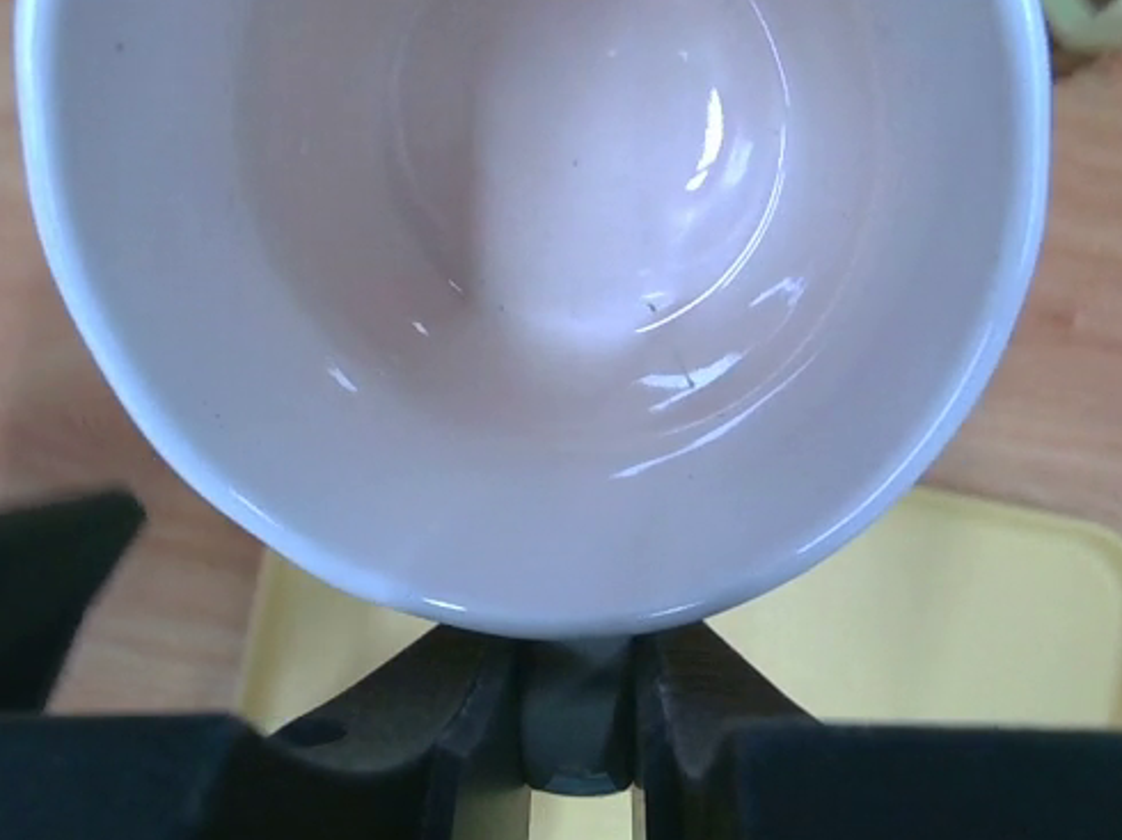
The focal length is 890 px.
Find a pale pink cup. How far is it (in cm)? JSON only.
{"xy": [552, 264], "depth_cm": 14.9}
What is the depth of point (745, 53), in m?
0.14
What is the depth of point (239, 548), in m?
0.31
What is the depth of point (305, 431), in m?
0.10
